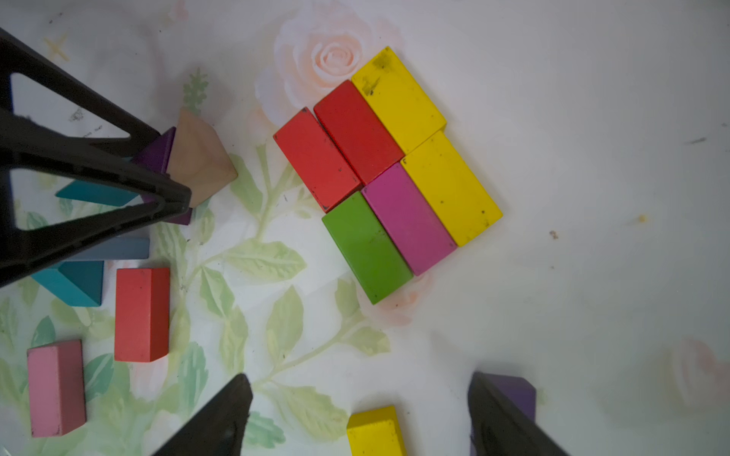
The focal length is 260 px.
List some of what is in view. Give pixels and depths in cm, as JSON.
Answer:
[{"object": "purple brick", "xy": [514, 390], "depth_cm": 14.0}, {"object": "spare red brick", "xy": [141, 314], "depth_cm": 17.7}, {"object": "loose yellow brick", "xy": [375, 430], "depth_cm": 15.1}]

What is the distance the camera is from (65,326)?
0.20m

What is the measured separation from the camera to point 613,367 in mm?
147

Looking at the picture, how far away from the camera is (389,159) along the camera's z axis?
156 mm

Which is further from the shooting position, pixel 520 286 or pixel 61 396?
pixel 61 396

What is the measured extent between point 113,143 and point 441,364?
24.3 centimetres

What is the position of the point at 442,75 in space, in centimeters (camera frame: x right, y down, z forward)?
(5.6, -10.0, 16.9)

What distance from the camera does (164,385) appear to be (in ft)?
0.62

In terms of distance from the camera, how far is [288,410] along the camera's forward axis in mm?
174

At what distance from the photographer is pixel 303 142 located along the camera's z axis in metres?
0.17

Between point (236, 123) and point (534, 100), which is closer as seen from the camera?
point (534, 100)

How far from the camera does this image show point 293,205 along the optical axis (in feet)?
0.59

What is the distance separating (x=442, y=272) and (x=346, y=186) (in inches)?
3.12

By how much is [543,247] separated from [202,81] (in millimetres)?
262

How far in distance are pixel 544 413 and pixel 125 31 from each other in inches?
15.57

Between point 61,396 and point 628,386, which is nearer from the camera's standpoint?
point 628,386

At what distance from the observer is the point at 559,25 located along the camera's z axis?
6.29 inches

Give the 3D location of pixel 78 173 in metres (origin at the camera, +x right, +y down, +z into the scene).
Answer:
(-0.109, -0.024, 0.100)
